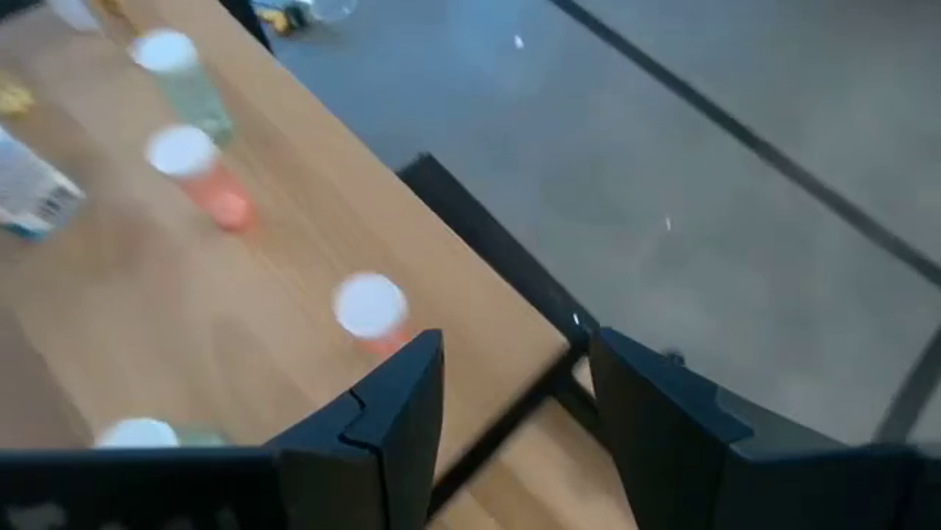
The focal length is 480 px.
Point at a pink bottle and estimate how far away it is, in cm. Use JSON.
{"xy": [184, 156], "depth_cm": 21.1}
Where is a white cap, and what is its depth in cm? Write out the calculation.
Location: (371, 306)
Endpoints: (344, 281), (393, 331)
Apparent span = √((393 - 344)² + (331 - 281)²) = 70 px
Real span ≈ 2.9 cm
Distance from the camera = focal length · real span / apparent span = 480 · 2.9 / 70 = 19.9 cm
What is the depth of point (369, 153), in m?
0.300
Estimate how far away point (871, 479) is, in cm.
3.9
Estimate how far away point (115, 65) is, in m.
0.306
